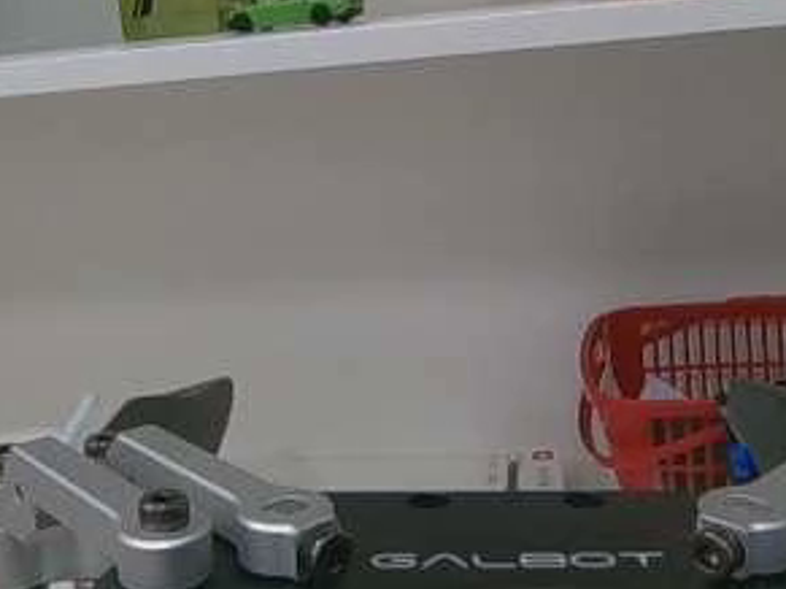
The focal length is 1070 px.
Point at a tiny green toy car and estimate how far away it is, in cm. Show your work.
Location: (320, 4)
Edge pixels: (232, 12), (364, 1)
Size in pixels = sqrt((364 - 232)**2 + (12 - 1)**2) = 132 px
True size ~ 3.1 cm
Distance = focal length * true size / size in pixels = 1070 * 3.1 / 132 = 25.1 cm
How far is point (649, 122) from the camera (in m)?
0.30
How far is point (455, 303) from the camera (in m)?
0.32
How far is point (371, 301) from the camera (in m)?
0.32
